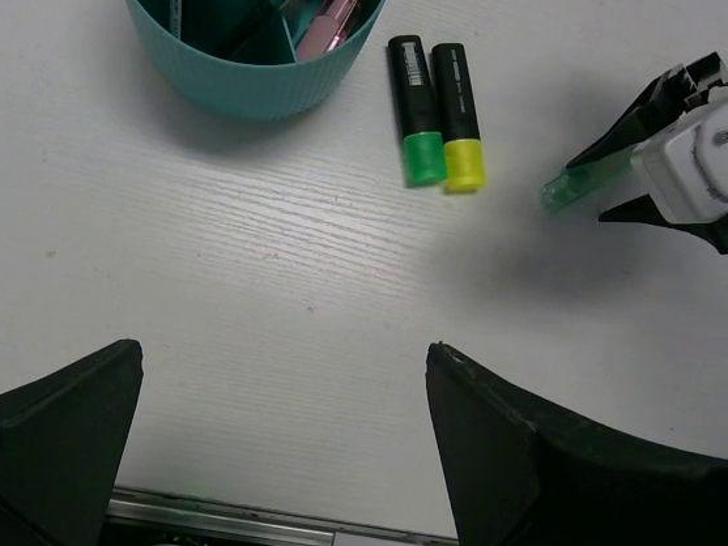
the pen at pixel (416, 106) width (real) - 26 mm
est. length of the pen at pixel (416, 106) - 105 mm
the teal holder at pixel (264, 86) to the pink marker at pixel (328, 29) straight line - 63 mm
camera proximity the teal holder vs the pen at pixel (416, 106) - The teal holder
